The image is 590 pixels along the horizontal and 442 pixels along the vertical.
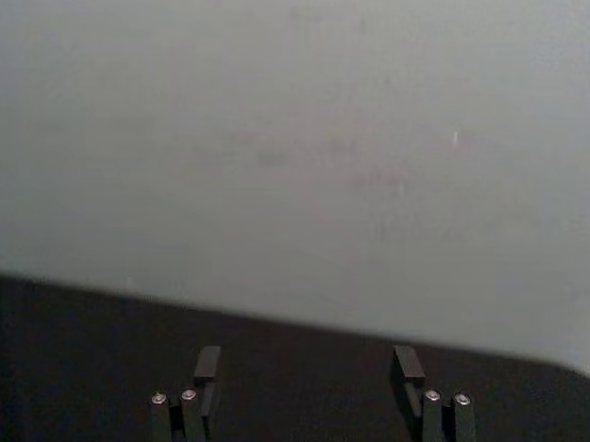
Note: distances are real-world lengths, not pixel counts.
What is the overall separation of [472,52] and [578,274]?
0.228 m

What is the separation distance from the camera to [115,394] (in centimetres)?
31.5

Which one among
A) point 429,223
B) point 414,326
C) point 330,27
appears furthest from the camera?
point 414,326

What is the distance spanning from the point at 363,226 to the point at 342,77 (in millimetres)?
134

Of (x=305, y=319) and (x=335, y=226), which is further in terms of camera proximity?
(x=305, y=319)

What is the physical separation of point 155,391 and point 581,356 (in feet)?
1.348

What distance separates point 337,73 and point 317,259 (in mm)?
172

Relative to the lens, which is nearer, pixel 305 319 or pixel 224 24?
pixel 224 24

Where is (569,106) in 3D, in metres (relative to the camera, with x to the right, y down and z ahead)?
(0.221, -0.093, 0.343)

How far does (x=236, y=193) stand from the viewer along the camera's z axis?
1.307 ft

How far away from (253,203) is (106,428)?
21.7 centimetres

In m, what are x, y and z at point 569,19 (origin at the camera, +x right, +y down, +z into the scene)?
(0.207, -0.152, 0.321)

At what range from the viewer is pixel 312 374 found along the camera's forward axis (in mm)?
361

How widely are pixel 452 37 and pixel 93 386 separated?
0.391 meters

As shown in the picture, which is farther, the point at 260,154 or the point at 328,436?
the point at 260,154

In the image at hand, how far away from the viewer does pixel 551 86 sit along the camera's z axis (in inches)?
13.33

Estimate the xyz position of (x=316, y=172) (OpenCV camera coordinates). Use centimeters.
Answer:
(1.9, -4.4, 38.3)

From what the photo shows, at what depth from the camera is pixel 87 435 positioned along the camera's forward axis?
0.280m

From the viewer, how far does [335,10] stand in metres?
0.335

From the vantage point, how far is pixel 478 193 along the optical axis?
1.232 feet

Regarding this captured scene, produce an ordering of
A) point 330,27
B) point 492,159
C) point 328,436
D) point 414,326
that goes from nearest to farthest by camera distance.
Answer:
point 328,436, point 330,27, point 492,159, point 414,326

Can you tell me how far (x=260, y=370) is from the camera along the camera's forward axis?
1.172 ft

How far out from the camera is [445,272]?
0.405m
